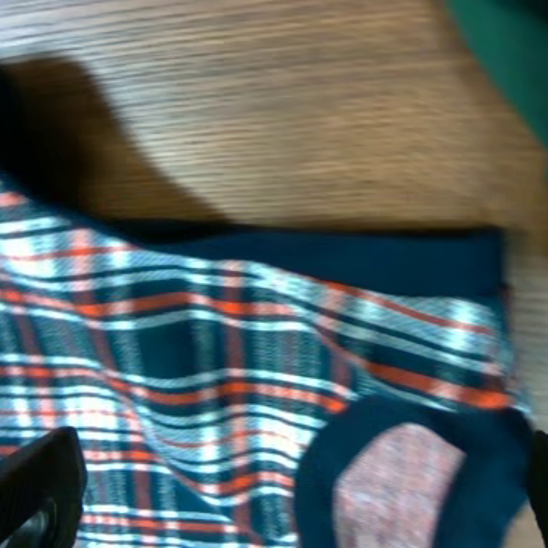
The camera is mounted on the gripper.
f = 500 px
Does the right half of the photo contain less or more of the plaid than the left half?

less

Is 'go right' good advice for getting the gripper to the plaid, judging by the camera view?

no

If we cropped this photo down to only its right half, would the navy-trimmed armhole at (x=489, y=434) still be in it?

yes

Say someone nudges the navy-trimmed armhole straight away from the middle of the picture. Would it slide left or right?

right

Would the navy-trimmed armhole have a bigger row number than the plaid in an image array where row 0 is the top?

yes

